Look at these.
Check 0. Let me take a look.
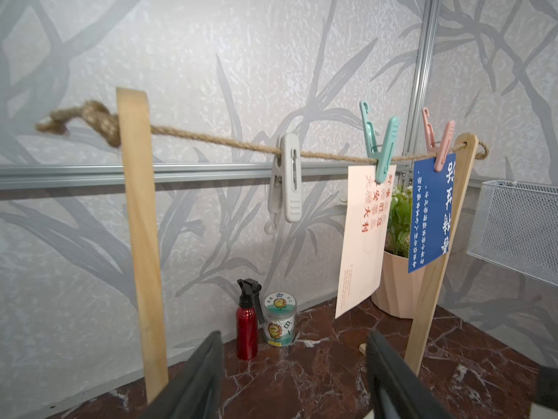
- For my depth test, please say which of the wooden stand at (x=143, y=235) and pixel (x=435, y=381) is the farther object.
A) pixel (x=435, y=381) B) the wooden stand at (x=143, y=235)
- A)
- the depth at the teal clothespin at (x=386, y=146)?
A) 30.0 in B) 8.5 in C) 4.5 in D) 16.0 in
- B)
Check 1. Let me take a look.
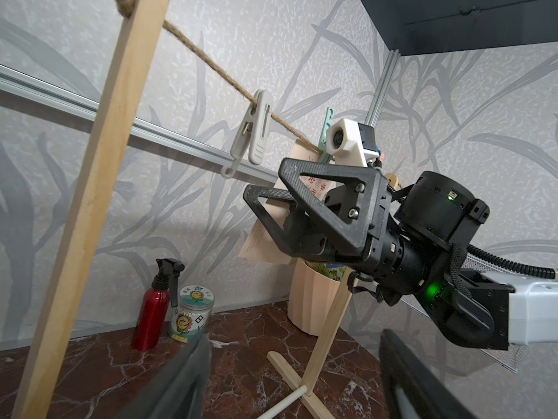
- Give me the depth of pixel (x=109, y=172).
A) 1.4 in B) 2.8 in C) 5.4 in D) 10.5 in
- C)
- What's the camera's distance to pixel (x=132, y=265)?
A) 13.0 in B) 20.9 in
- B)
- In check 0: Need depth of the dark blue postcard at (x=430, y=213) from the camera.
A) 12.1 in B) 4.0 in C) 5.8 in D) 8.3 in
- A)
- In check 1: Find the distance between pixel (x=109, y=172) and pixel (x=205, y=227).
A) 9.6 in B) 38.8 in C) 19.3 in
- C)
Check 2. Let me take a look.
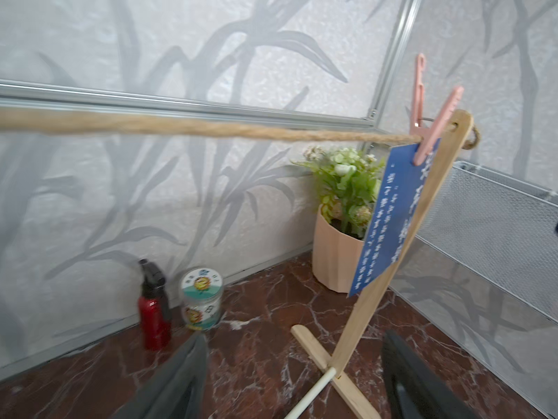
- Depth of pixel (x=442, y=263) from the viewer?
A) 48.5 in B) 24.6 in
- B)
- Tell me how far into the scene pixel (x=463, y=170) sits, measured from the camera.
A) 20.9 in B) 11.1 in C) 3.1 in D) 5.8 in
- A)
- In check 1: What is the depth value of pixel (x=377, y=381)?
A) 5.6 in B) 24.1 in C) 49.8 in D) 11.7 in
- B)
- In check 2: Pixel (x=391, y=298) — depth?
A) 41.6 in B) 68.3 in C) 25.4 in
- C)
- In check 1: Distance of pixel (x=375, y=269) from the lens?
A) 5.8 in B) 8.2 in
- B)
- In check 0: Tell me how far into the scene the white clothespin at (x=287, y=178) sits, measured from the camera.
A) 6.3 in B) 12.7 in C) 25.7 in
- A)
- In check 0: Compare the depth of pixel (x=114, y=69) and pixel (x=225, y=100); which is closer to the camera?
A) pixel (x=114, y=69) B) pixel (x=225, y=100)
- A)
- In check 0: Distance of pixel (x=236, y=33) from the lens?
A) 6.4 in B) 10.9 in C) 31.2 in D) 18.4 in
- D)
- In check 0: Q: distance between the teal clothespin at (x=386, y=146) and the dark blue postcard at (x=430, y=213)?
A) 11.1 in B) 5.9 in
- B)
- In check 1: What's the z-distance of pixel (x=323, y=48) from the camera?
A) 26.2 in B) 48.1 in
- A)
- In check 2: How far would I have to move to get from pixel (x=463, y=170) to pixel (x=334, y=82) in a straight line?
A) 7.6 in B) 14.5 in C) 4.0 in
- B)
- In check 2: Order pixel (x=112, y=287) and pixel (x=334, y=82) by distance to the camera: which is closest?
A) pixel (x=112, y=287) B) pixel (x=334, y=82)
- A)
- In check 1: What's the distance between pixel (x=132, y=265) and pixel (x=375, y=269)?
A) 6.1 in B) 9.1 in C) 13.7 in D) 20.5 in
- D)
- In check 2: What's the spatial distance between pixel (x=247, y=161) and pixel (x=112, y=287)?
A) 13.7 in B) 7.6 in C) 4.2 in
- A)
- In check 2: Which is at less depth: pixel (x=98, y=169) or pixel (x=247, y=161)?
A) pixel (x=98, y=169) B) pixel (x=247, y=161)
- A)
